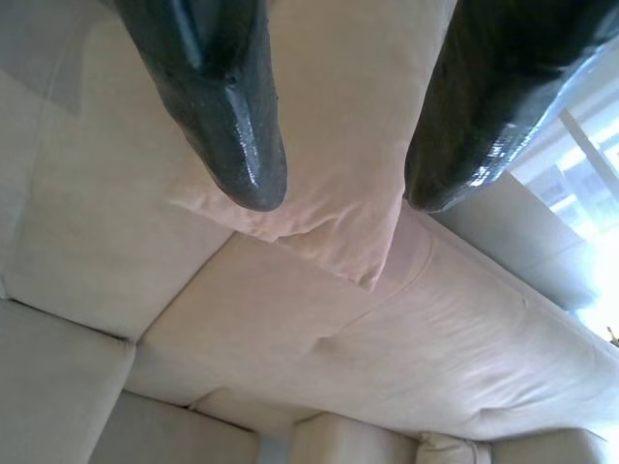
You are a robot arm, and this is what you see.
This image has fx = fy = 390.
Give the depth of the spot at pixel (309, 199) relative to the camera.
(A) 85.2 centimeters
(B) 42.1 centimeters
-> B
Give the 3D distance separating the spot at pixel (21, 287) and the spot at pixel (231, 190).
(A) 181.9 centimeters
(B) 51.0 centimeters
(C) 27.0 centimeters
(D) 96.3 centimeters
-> D
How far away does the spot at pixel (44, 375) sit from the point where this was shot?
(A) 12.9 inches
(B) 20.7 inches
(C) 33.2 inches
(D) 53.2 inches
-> C
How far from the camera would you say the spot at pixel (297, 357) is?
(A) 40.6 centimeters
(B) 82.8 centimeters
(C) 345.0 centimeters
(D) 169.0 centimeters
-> B
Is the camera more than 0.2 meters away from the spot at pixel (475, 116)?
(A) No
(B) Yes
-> A
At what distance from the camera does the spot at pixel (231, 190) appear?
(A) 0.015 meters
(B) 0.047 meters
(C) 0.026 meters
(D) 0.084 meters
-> D
